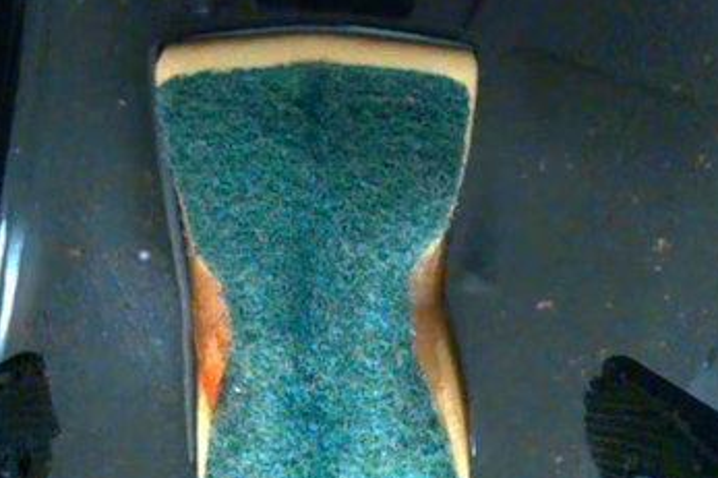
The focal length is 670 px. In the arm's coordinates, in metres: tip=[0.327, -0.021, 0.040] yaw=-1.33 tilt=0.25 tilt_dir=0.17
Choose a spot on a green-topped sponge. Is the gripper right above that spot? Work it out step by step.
Green-topped sponge: pixel (317, 278)
Spot straight below the gripper: (314, 331)
Error right in the image: about 0.000 m
Error up in the image: about 0.009 m
Image right, in the arm's axes = (cos(yaw), sin(yaw)) = (cos(-1.33), sin(-1.33)) = (0.238, -0.971)
Image up, in the arm's axes = (-sin(yaw), cos(yaw)) = (0.971, 0.238)
Move = error right * image right + error up * image up = 0.000 * (0.238, -0.971) + 0.009 * (0.971, 0.238) = (0.009, 0.002) m
Goal = tip + move = (0.327, -0.021) + (0.009, 0.002) = (0.336, -0.019) m
Length of the move = sqrt(0.009^2 + 0.002^2) = 0.009 m
Lined up (within 0.02 m)? 0.009 < 0.02, so yes
